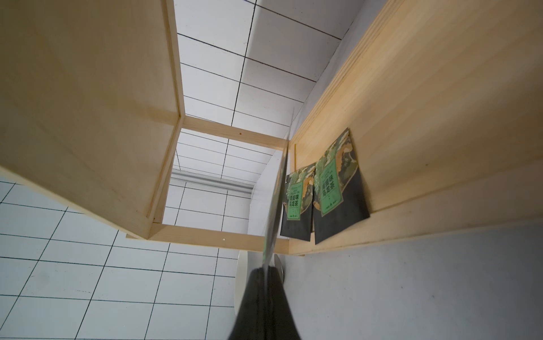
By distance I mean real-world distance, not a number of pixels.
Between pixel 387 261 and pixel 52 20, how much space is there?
231mm

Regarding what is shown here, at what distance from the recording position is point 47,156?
0.273 ft

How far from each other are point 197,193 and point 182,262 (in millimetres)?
239

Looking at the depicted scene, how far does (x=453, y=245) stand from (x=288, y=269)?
0.247 metres

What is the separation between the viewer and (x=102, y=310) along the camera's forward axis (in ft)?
1.806

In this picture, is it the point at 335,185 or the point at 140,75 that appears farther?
the point at 335,185

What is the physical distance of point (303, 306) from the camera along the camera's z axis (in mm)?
254

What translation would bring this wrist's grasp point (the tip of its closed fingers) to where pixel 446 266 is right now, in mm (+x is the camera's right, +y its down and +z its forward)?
(107, 2, 16)

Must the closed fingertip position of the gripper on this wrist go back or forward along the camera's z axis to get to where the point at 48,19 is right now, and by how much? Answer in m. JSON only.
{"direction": "back", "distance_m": 0.021}

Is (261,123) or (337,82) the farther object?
(261,123)

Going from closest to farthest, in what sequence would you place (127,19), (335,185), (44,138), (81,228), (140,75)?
(44,138), (127,19), (140,75), (335,185), (81,228)

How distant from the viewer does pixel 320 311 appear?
0.217 m

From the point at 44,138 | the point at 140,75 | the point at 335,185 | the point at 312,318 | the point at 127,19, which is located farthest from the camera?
the point at 312,318

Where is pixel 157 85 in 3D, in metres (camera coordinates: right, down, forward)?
(-0.103, -0.076, 0.183)

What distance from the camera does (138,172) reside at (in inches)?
6.76

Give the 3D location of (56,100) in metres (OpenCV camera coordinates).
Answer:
(-0.092, -0.029, 0.084)

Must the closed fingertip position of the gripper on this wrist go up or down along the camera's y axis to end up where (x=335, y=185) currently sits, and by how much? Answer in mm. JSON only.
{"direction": "up", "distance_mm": 36}

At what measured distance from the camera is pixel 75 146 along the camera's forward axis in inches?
3.83

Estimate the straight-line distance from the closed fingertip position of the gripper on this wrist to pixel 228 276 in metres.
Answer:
0.671

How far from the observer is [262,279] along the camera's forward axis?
0.275 feet

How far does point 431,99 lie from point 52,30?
19.6 centimetres

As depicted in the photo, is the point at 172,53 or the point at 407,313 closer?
the point at 407,313

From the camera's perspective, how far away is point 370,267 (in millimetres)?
163

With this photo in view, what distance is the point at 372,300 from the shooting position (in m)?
0.155

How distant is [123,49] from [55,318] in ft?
2.480

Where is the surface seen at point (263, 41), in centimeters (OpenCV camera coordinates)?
(-0.1, -20.2, 32.1)

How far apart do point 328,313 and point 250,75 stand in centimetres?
37.4
